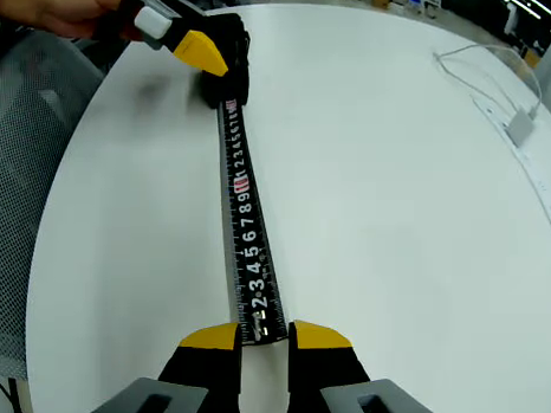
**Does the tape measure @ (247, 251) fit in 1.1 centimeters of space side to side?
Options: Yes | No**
No

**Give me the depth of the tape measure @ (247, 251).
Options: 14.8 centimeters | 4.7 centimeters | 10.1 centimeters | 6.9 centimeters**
14.8 centimeters

